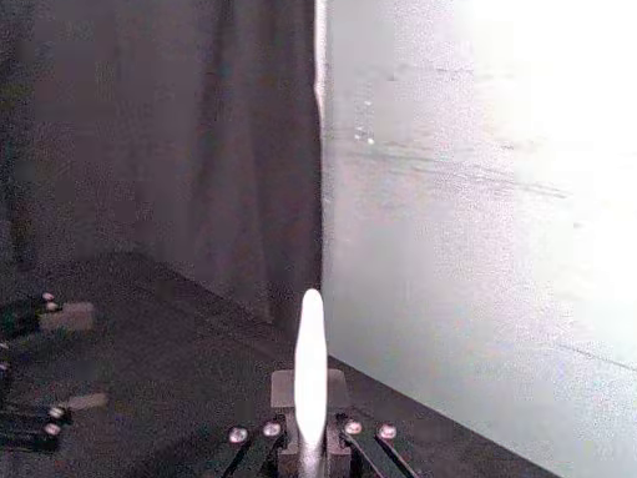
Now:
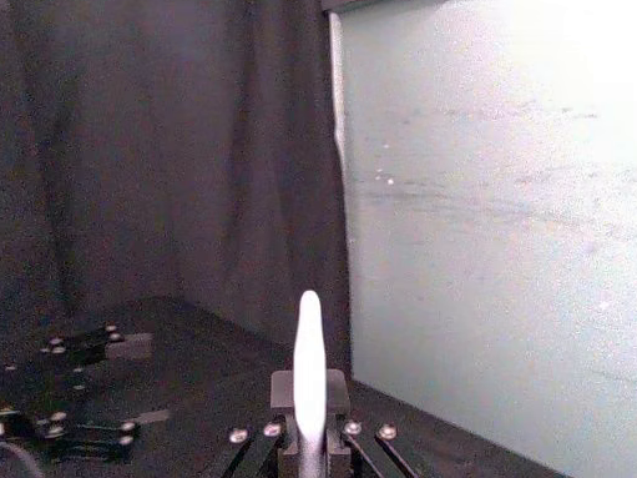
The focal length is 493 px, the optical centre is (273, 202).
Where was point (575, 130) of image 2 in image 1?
[571, 95]
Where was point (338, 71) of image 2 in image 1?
[322, 18]
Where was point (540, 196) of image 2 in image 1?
[527, 164]
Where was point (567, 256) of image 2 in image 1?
[550, 228]
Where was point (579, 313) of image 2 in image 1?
[556, 288]
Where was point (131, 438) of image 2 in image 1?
[59, 426]
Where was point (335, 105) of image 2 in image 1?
[317, 55]
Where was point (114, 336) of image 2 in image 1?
[50, 305]
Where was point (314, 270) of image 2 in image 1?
[286, 230]
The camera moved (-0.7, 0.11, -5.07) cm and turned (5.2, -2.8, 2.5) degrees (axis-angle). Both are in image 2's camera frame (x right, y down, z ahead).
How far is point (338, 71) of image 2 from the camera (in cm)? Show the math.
Match in image 1: (322, 18)
Lens distortion: small
With the camera's turn undone = (322, 18) rotated by (-5.2, 2.8, -2.5) degrees = (338, 64)
Shift in y = 64 - 71 = -7 px, too small to triangulate
Estimated depth ≈ 87.3 cm
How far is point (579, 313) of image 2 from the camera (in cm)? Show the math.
Match in image 1: (556, 288)
Lens distortion: small
With the camera's turn undone = (556, 288) rotated by (-5.2, 2.8, -2.5) degrees = (600, 325)
Shift in x = 600 - 579 = 21 px
Pixels from centre = 600 - 273 = 327 px
Depth = (focal length · move right - pixels from centre · move ahead) / shift = (493 · (-0.7) - 327 · (-5.07)) / 21 = (-345.1 - (-1657.89)) / 21 = 1312.79 / 21 = 62.5 cm
